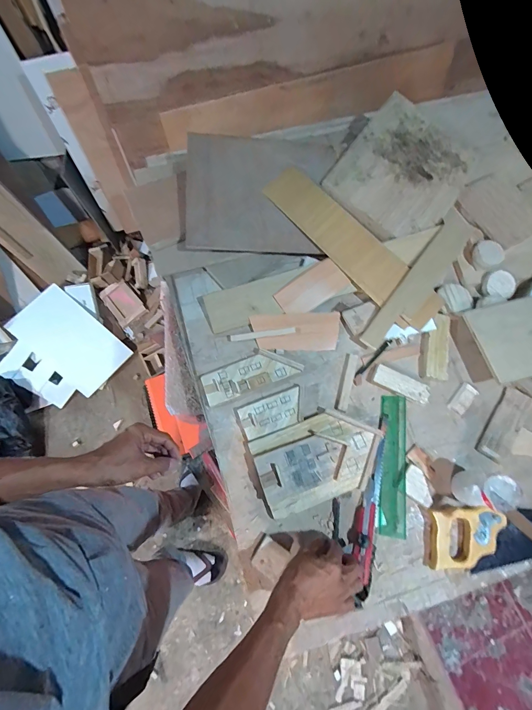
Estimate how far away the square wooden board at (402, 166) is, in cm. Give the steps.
Opposite edges: (438, 129), (357, 220)
Physical size parallel to the image plane ≈ 28.6 cm
Apparent size = √((438 − 357)² + (220 − 129)²) = 122 px
Focal length ≈ 320 px
Depth = focal length × physical size ÷ apparent size = 320 × 28.6 ÷ 122 = 75.0 cm
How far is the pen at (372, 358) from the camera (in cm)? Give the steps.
Opposite edges: (391, 339), (353, 378)
Physical size parallel to the image plane ≈ 11.3 cm
Apparent size = √((391 − 353)² + (378 − 339)²) = 54 px
Depth = focal length × physical size ÷ apparent size = 320 × 11.3 ÷ 54 = 67.0 cm
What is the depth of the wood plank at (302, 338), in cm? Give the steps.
Opposite edges: (251, 328), (340, 326)
Physical size parallel to the image plane ≈ 19.1 cm
Apparent size = √((340 − 251)² + (328 − 326)²) = 89 px
Depth = focal length × physical size ÷ apparent size = 320 × 19.1 ÷ 89 = 68.7 cm
